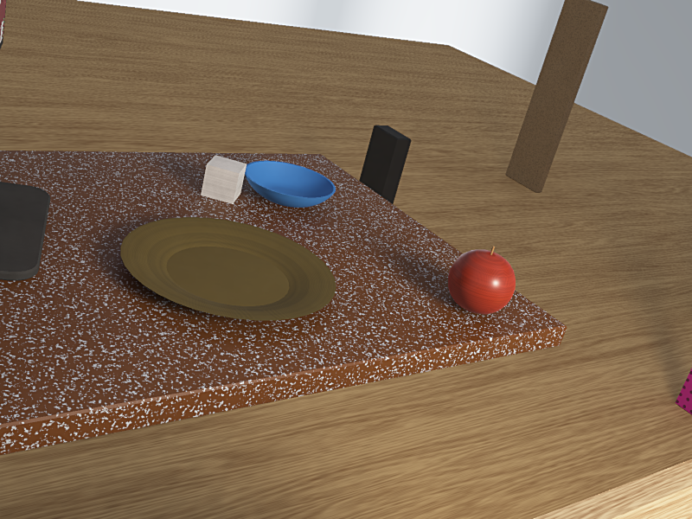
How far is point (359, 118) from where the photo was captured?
4403 millimetres

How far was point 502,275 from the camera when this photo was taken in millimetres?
994

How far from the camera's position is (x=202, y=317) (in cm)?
86.9

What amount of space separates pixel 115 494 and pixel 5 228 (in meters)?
0.84

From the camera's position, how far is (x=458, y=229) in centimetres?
331.0

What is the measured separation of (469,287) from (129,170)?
0.49 m

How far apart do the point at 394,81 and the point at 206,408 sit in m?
4.80

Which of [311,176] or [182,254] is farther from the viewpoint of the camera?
[311,176]

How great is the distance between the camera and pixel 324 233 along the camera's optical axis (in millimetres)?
1136

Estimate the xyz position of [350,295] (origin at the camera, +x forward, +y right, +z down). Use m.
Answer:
(0.993, 0.005, 0.041)

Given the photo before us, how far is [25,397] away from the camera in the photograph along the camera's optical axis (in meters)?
0.69

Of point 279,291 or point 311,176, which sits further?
point 311,176

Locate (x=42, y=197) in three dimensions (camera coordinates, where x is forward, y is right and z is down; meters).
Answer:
(1.002, -0.349, -0.071)

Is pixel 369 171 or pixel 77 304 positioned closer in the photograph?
pixel 77 304

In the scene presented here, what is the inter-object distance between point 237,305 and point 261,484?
92.4 centimetres

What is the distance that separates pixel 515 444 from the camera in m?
2.08

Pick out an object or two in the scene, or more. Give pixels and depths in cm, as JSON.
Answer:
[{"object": "cube", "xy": [223, 179], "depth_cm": 113.8}]

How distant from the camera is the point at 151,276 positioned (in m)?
0.89
